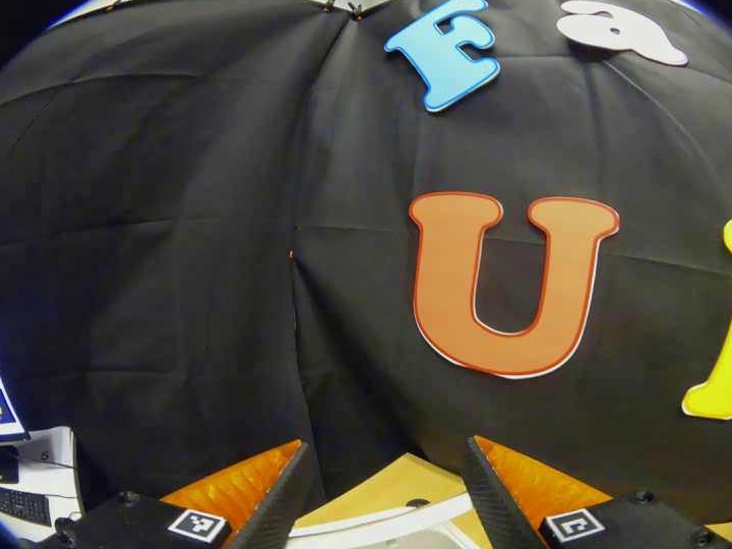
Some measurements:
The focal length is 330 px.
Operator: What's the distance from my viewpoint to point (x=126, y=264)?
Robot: About 508 millimeters
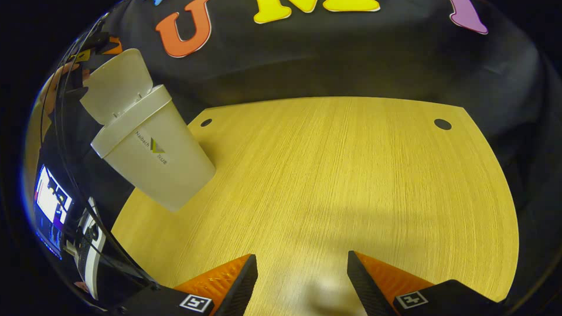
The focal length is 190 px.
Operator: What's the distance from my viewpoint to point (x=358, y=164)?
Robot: About 360 millimeters
